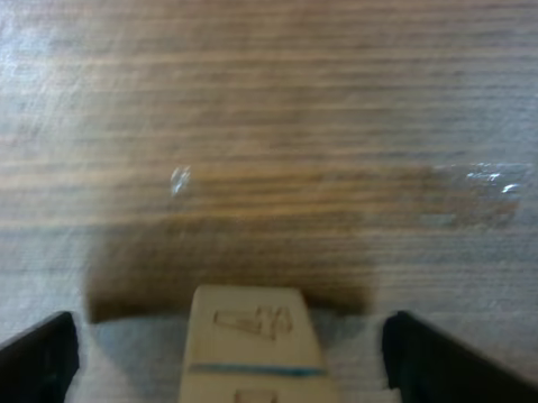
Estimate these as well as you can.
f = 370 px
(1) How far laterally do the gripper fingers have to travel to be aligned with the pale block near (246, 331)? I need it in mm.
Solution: For the fingers to line up with the pale block near (246, 331), the hand should shift 3 mm right.
